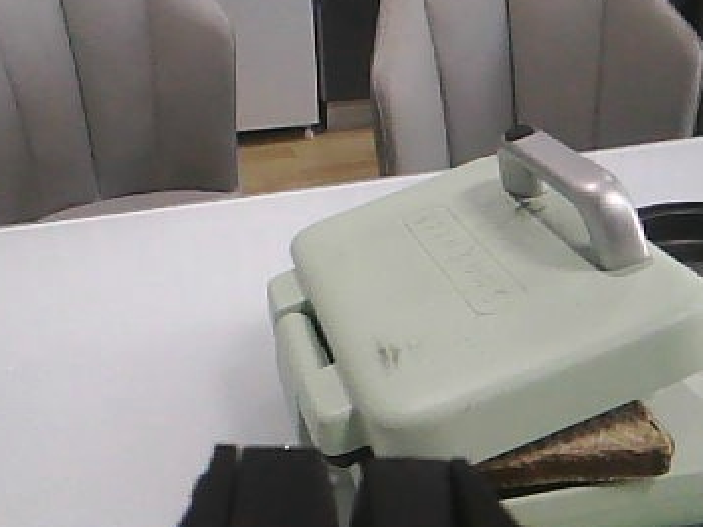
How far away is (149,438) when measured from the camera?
578 mm

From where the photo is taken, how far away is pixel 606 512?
1.427ft

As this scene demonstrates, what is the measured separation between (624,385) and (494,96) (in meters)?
1.08

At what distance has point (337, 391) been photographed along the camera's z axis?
0.46m

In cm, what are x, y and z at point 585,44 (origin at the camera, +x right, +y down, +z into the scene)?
(34.0, -31.8, 142.6)

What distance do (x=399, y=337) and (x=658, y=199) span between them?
0.50 metres

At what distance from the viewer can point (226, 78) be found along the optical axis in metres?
1.67

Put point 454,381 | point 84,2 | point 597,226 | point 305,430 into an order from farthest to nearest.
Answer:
point 84,2, point 305,430, point 597,226, point 454,381

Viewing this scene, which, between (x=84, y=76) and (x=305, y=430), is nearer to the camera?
(x=305, y=430)

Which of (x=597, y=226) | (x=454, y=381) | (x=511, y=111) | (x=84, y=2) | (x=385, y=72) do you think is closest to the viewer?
(x=454, y=381)

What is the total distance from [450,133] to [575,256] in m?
0.97

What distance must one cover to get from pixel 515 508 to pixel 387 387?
7.7cm

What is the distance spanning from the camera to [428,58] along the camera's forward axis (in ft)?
4.54

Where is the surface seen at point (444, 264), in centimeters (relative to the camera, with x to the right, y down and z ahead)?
(4.9, 0.1, 50.9)

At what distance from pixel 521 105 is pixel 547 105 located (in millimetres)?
38

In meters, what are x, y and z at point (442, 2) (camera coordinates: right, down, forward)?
(0.130, -0.370, 1.396)

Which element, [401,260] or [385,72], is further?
[385,72]

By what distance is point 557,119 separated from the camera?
4.775ft

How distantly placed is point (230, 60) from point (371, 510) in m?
1.62

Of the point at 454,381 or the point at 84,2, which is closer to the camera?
the point at 454,381

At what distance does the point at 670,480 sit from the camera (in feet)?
1.43

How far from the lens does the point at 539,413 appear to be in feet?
1.34

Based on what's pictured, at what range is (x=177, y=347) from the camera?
26.55 inches
